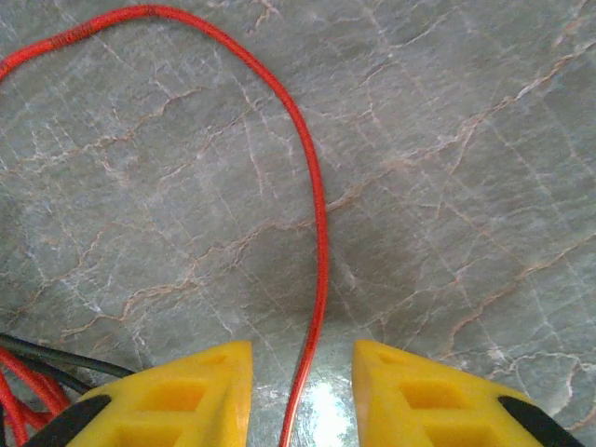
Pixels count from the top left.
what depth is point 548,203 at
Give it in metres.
0.109 m
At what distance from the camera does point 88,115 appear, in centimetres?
12.3 cm
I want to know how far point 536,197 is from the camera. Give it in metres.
0.110 m
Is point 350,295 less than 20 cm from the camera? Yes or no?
Yes
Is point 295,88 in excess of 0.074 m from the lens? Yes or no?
Yes
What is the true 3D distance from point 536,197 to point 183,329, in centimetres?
12.1 cm
